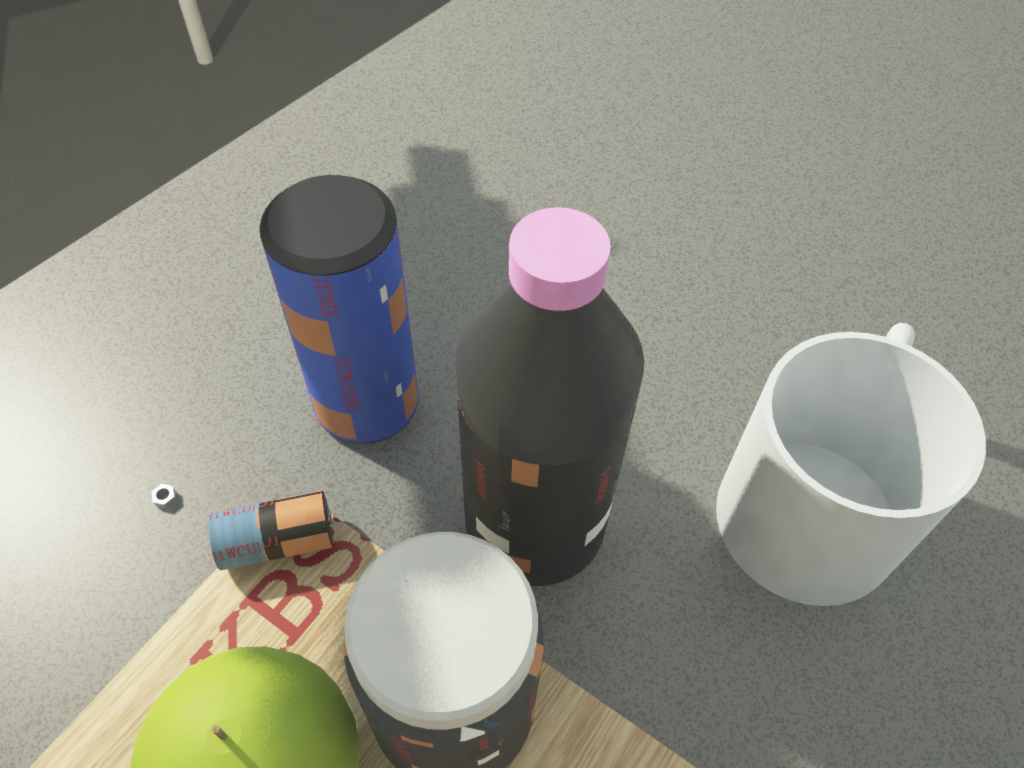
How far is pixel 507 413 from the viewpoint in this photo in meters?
0.296

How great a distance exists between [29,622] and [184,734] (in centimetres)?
14.0

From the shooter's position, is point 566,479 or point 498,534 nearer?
point 566,479

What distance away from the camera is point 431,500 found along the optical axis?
0.428m

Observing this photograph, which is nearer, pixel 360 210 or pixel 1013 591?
pixel 360 210

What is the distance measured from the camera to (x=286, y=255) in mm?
337

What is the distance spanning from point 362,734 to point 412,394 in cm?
15.5

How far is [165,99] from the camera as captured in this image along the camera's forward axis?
5.247 ft

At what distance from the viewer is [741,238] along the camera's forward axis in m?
0.527

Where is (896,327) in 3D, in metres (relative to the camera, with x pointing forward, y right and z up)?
(0.396, 0.169, 0.025)

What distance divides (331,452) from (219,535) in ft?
0.241

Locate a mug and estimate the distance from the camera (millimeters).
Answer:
(859, 450), 430 millimeters

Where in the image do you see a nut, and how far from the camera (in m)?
(161, 491), 0.425 m

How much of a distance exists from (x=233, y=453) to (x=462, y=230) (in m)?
0.185

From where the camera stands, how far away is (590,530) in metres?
0.373

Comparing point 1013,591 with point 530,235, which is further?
point 1013,591

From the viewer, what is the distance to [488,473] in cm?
33.3

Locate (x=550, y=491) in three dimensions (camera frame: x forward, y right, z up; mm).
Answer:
(328, 14, -39)

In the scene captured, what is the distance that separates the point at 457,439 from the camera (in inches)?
17.61
